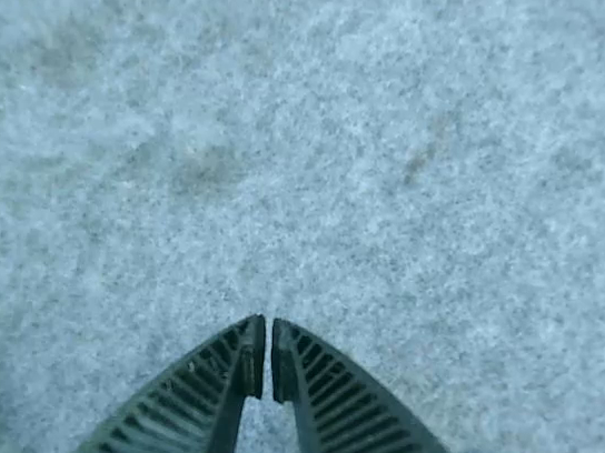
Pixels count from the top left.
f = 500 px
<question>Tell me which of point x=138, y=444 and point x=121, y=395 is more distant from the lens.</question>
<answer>point x=121, y=395</answer>
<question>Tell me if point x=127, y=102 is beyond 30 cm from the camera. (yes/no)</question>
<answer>No.</answer>
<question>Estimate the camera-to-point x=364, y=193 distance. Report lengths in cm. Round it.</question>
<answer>14</answer>
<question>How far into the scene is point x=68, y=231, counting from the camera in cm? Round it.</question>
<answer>14</answer>
